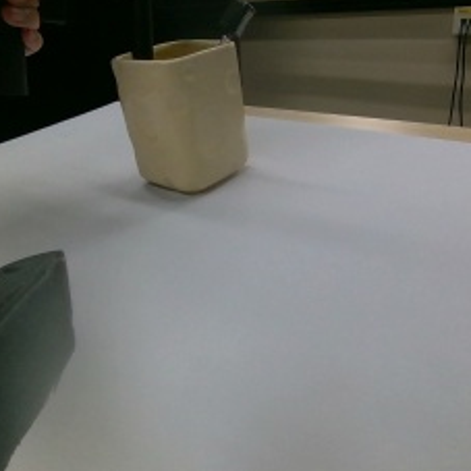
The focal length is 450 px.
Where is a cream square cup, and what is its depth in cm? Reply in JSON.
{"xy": [179, 92], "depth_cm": 32.9}
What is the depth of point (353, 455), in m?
0.17
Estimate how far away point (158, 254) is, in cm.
30.4
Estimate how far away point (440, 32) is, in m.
1.33
